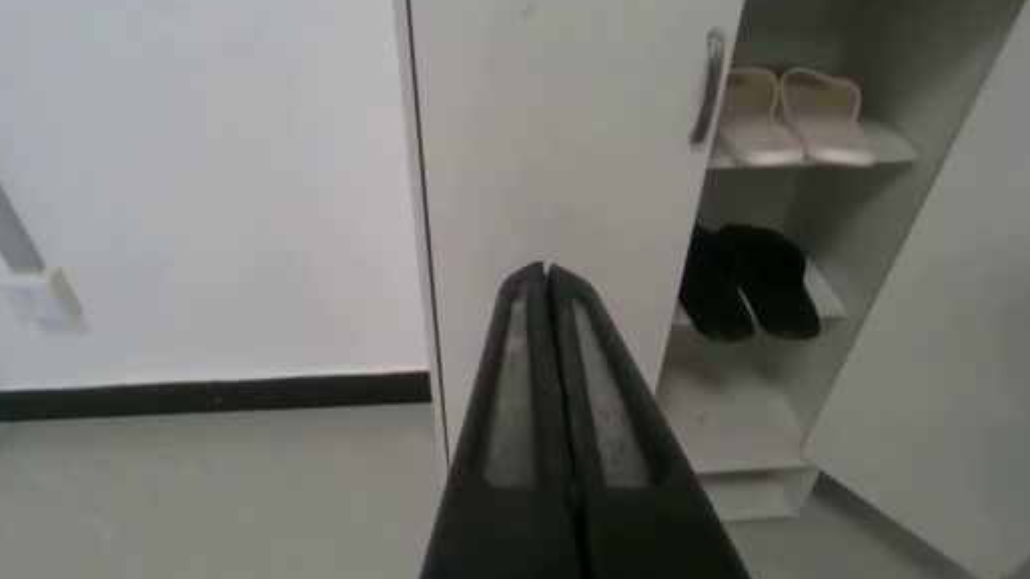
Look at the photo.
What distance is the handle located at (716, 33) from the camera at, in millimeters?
407 millimeters
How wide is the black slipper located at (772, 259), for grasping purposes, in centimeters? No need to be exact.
7 centimeters
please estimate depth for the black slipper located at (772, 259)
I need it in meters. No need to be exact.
0.69 meters
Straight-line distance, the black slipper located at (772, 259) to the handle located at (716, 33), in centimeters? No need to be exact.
34 centimeters
